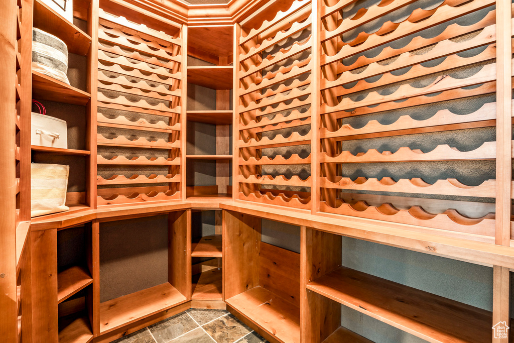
### Tell me the distance from the viewpoint to the white canvas storage bag at [48, 189]. [m]
Depth: 1.58 m.

### I'd like to know which is nearer the camera: the surface at [399, 98] or the woven storage basket at [49, 55].
Pretty sure it's the surface at [399, 98].

### Say how far the white canvas storage bag at [48, 189] is from the woven storage basket at [49, 55]. [m]
0.72 m

### Which is farther out, the surface at [109, 269] or the surface at [465, 284]?
Looks like the surface at [109, 269].

### Camera distance of the surface at [509, 12], in m?
About 1.08 m from the camera.

